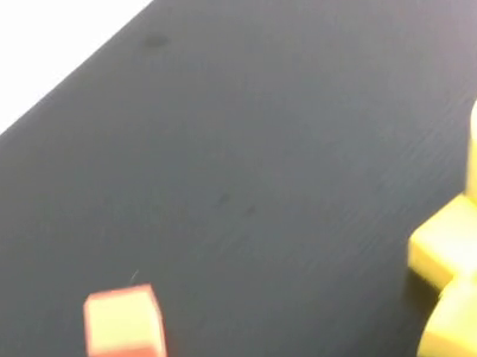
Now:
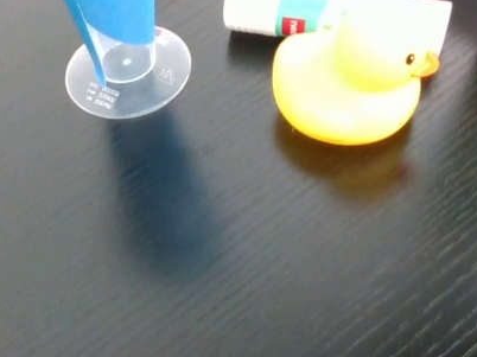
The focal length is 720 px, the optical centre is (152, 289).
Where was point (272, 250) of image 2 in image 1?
out of view
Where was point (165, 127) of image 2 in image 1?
out of view
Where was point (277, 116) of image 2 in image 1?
out of view
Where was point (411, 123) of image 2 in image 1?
out of view
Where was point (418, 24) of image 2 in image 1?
out of view
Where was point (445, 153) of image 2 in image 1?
out of view
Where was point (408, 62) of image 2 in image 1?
out of view
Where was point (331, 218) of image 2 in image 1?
out of view
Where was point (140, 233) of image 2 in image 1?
out of view
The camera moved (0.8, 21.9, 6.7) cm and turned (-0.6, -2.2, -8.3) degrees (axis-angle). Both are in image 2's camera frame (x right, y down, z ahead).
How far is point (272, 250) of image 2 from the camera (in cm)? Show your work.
In image 1: out of view, so can't triangulate
Depth ≈ 23.8 cm
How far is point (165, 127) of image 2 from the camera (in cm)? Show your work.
In image 1: out of view, so can't triangulate
Depth ≈ 27.6 cm
